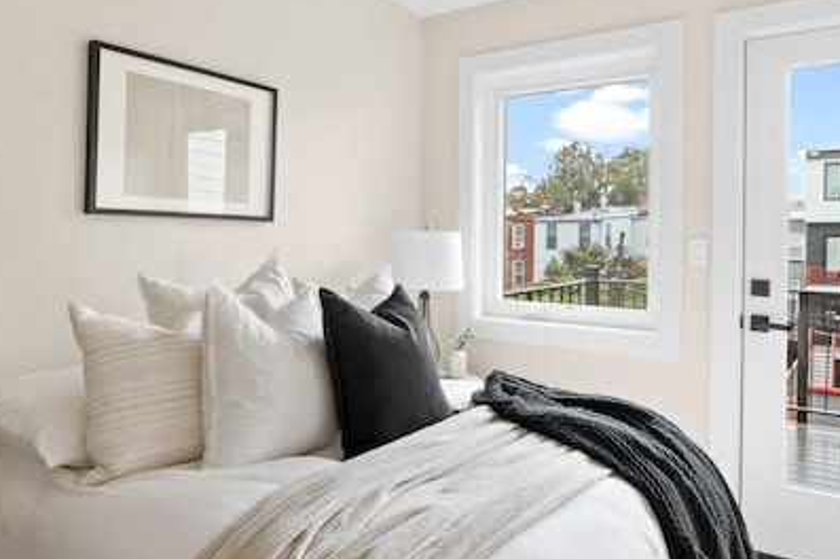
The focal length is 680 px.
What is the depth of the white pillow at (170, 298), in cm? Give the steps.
Opposite edges: (136, 282), (204, 300)
Actual size ≈ 21.7 cm
Size in the image = √((204 − 136)² + (300 − 282)²) = 70 px
Depth = focal length × actual size / size in the image = 680 × 21.7 / 70 = 210.8 cm
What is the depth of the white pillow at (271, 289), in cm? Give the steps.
Opposite edges: (240, 299), (281, 261)
Actual size ≈ 18.8 cm
Size in the image = √((281 − 240)² + (299 − 261)²) = 56 px
Depth = focal length × actual size / size in the image = 680 × 18.8 / 56 = 228.3 cm
